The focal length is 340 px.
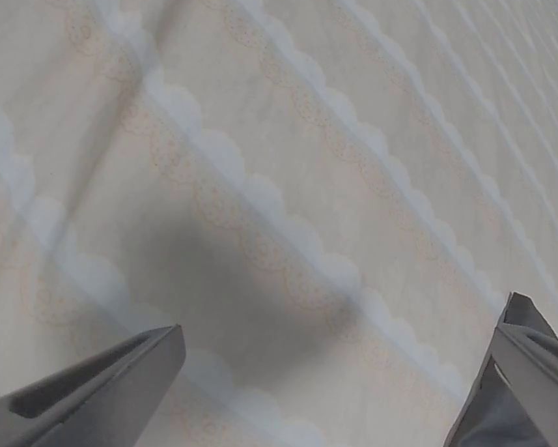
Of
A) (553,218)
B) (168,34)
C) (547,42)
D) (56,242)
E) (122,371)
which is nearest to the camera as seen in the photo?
(122,371)

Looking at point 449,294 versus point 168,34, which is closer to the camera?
point 168,34

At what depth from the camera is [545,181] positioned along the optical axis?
30.5cm

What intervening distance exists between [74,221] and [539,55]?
0.585 m

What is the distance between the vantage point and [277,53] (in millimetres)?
175

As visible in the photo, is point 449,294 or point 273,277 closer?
point 273,277

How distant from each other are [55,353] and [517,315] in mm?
296

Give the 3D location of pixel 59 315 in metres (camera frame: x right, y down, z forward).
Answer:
(-0.083, 0.037, 0.119)

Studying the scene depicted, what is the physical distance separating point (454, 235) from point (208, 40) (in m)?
0.201

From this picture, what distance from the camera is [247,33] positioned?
0.549ft

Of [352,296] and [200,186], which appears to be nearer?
[200,186]

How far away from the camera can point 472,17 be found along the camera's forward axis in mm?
287

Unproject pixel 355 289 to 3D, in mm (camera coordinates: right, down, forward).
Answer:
(40, 36, 177)

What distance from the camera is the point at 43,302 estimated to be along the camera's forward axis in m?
0.117

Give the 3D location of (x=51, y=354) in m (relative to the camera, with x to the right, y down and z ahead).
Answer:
(-0.086, 0.051, 0.116)

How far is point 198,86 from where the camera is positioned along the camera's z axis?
153 mm

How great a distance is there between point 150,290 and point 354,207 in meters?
0.111

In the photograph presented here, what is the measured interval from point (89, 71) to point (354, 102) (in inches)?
5.73

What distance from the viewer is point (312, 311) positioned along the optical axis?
166 mm

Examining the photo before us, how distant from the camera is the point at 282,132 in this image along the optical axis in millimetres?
170

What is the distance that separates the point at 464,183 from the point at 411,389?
153 mm

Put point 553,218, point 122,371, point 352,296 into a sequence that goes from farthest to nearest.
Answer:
point 553,218, point 352,296, point 122,371

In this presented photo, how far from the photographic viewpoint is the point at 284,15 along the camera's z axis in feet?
0.589
